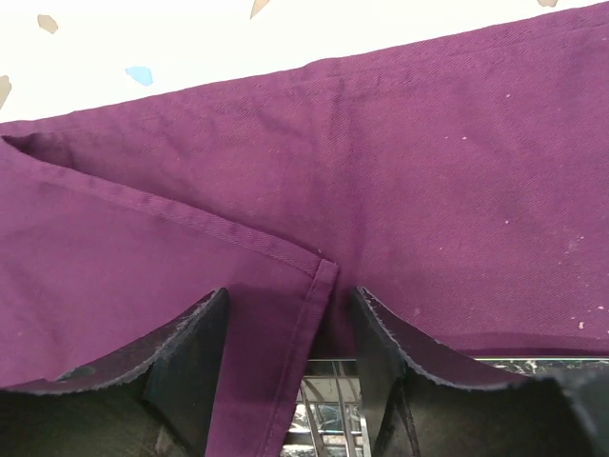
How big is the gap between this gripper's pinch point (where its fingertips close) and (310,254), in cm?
1.7

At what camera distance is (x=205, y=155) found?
0.161m

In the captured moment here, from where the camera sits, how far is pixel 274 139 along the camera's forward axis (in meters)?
0.155

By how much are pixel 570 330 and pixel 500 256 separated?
0.118ft

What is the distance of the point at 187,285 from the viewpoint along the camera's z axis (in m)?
0.162

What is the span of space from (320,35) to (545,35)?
8.7 centimetres

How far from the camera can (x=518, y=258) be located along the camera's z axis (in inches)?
5.39

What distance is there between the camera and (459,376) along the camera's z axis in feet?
0.209

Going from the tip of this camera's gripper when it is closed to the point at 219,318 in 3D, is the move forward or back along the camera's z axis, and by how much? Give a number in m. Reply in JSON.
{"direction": "back", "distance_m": 0.018}

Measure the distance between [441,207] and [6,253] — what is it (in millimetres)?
204

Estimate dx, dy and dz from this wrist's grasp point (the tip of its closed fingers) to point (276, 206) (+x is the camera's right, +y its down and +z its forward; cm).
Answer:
(-0.6, -3.5, 0.7)

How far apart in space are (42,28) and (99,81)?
0.043 m

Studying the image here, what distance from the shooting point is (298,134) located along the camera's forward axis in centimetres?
15.4

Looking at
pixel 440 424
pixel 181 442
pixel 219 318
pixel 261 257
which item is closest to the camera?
pixel 440 424

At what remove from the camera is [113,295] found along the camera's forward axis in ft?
0.554

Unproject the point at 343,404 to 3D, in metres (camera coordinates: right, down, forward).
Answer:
(0.013, 0.068, 0.146)

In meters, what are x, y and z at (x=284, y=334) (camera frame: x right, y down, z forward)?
(-0.010, 0.041, 0.149)

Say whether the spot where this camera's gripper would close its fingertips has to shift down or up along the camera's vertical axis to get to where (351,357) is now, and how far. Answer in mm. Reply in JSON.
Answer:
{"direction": "down", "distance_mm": 25}

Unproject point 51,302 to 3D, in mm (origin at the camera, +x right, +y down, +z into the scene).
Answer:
(-123, 34, 175)

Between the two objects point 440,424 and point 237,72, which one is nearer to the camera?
point 440,424

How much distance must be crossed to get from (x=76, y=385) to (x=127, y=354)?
0.024 meters

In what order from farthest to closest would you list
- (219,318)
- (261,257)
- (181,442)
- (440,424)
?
(261,257) → (219,318) → (181,442) → (440,424)

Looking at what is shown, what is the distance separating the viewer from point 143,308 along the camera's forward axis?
0.166 metres

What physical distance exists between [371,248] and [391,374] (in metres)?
0.072

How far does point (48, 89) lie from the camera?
0.178m

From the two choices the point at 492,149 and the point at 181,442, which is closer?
the point at 181,442

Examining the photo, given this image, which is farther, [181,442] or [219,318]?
[219,318]
